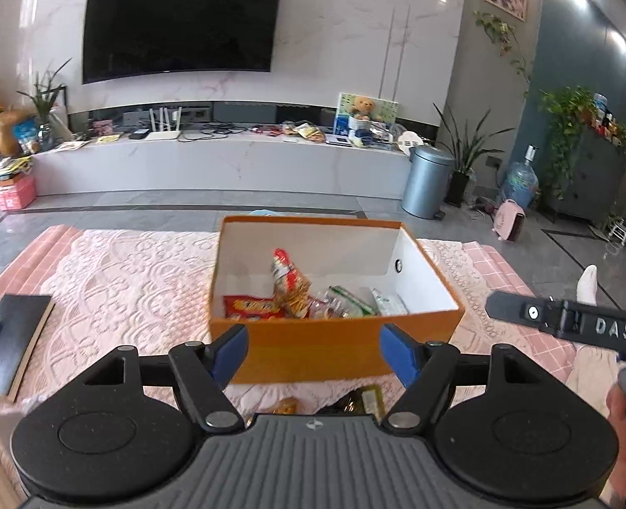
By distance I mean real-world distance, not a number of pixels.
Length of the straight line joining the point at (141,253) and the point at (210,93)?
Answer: It's about 1.45 metres.
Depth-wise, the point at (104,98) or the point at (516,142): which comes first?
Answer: The point at (104,98) sits closer.
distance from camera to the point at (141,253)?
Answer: Its depth is about 0.52 metres.
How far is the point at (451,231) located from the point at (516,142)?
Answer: Around 1.16 metres, point to point.
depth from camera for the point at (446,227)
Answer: Looks like 1.66 metres.
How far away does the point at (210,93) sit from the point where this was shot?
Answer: The point at (210,93) sits about 1.58 metres away.
